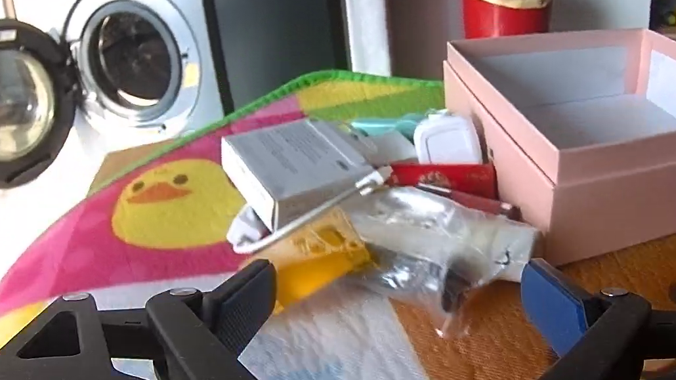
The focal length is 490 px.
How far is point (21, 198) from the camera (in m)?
1.403
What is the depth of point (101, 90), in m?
1.307
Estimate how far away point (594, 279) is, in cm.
23.0
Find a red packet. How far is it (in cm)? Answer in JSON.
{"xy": [446, 174], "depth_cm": 29.8}
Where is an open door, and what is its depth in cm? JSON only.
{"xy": [8, 101], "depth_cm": 127.0}
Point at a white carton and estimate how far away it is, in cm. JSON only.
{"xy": [296, 170], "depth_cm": 26.4}
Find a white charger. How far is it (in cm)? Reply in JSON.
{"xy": [449, 138], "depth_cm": 30.4}
